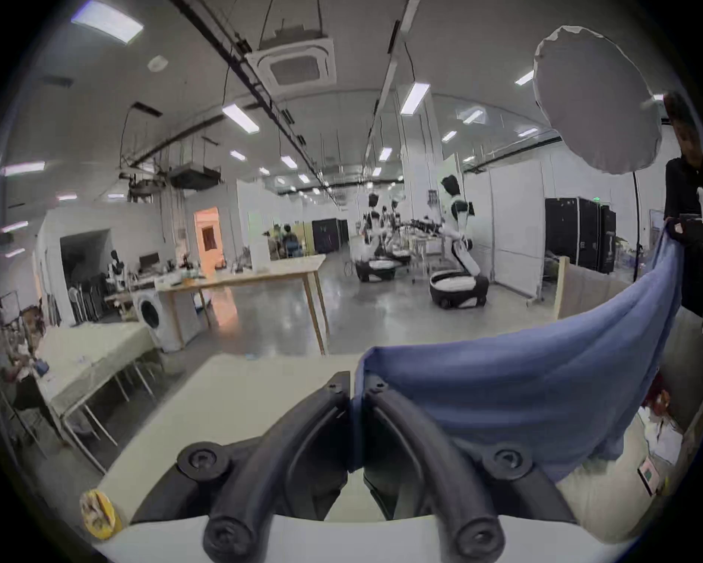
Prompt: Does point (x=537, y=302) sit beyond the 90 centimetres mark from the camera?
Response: yes

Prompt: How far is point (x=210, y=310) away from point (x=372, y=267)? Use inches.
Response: My estimate is 117.1 inches.

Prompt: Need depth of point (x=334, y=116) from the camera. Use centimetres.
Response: I'd say 584.6 centimetres.

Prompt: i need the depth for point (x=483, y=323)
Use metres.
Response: Around 1.894 metres.

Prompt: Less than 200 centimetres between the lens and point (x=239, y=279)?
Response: yes

